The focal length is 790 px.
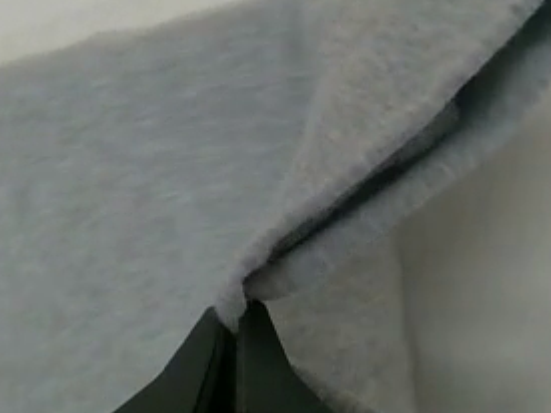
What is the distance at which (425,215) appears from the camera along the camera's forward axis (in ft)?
0.768

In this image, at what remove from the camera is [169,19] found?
11.72 inches

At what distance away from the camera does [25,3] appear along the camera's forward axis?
1.162 feet

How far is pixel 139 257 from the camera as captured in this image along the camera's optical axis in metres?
0.306

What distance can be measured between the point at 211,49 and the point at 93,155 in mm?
74

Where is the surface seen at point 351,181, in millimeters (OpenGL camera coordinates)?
(14, 5, -150)

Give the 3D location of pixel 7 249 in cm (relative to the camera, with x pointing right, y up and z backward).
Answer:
(-12.5, -2.0, -36.4)

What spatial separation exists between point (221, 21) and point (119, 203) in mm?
84

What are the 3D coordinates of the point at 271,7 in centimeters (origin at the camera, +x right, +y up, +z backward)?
(-0.1, 6.7, -26.7)

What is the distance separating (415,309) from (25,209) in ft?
0.644

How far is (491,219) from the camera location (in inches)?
8.73

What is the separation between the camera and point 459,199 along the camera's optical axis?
227 mm

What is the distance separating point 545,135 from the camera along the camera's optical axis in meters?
0.212

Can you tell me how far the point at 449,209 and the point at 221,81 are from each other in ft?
0.319

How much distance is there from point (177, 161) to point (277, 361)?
0.616 ft

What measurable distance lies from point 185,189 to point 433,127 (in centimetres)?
15.2

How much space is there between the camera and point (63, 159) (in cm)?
33.5

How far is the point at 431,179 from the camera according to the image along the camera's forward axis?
15.2 cm
